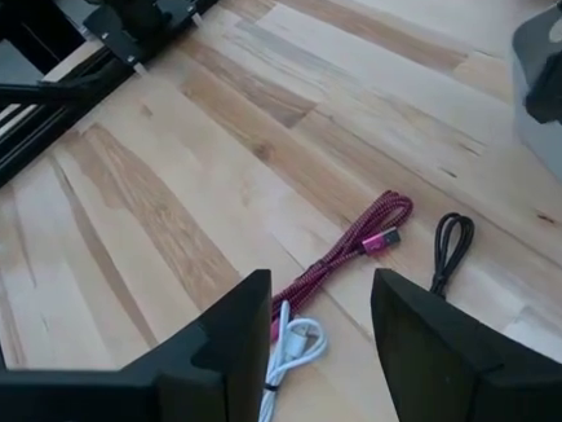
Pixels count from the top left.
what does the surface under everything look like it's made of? wood, or a wood-look laminate
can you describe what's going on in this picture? a black gripper is reaching over a light tabletop where three bundled cables are lying, one maroon, one white and one black. there's a black rail or frame in the top left corner and part of a grey object at the right edge.
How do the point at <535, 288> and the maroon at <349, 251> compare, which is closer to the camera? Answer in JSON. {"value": "point at <535, 288>"}
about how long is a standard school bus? a full-size school bus is usually around 35 to 40 feet long, or roughly 11 to 12 metres.
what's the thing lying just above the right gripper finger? a bundled black cable
